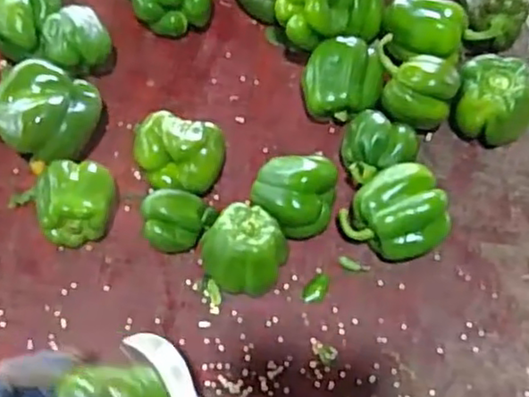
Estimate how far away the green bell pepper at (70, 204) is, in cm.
61.7
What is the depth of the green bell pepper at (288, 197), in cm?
61.4
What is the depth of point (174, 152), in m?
0.602
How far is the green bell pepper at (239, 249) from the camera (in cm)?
59.3
